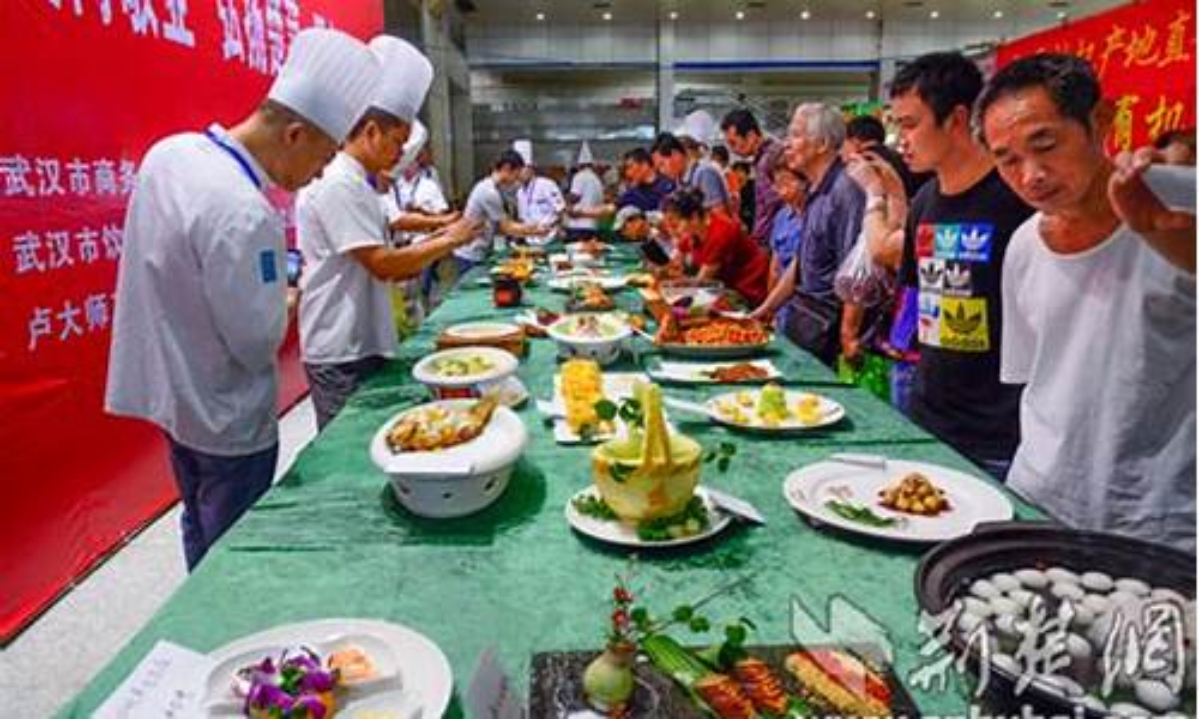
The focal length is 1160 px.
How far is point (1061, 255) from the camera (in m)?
2.13
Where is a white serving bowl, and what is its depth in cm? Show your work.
Position in the image: (454, 466)
Edge pixels: (392, 480), (523, 449)
Apparent size = sqrt((523 - 392)**2 + (480 - 449)**2) = 135 px
Real size ~ 23.6 cm
Depth = focal length * real size / apparent size = 1160 * 23.6 / 135 = 202.8 cm
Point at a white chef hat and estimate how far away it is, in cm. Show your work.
Position in the image: (327, 80)
Edge pixels: (308, 29), (344, 140)
Apparent size = sqrt((344 - 308)**2 + (140 - 29)**2) = 117 px
Real size ~ 27.2 cm
Depth = focal length * real size / apparent size = 1160 * 27.2 / 117 = 269.7 cm
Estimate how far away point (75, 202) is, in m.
3.56
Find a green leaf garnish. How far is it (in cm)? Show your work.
Position in the image: (859, 514)
Edge pixels: (826, 502), (898, 523)
Apparent size = sqrt((898 - 826)**2 + (523 - 502)**2) = 75 px
Real size ~ 12.6 cm
Depth = focal length * real size / apparent size = 1160 * 12.6 / 75 = 194.9 cm
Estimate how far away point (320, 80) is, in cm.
267.5
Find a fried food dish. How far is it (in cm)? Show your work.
Position in the image: (440, 427)
Edge pixels: (387, 442), (495, 411)
Apparent size = sqrt((495 - 387)**2 + (442 - 411)**2) = 112 px
Real size ~ 20.6 cm
Depth = focal length * real size / apparent size = 1160 * 20.6 / 112 = 213.4 cm
